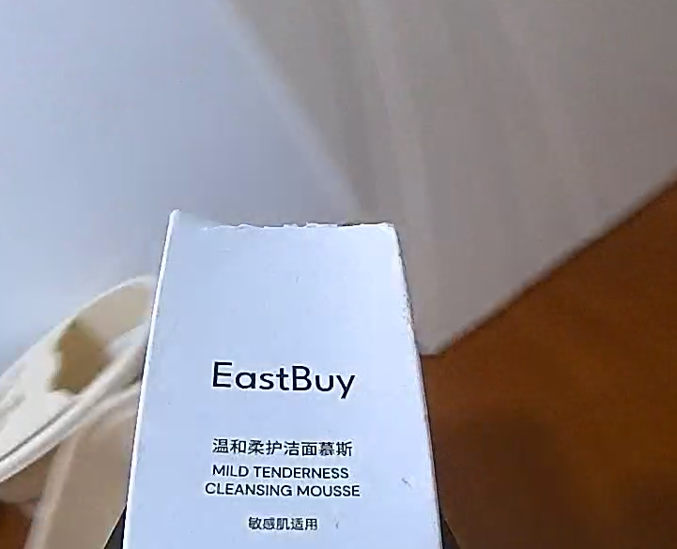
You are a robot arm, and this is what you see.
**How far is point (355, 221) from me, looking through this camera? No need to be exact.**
About 57 cm.

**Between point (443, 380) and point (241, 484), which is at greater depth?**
Farther: point (443, 380)

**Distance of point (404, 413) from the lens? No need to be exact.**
Depth: 10 cm.

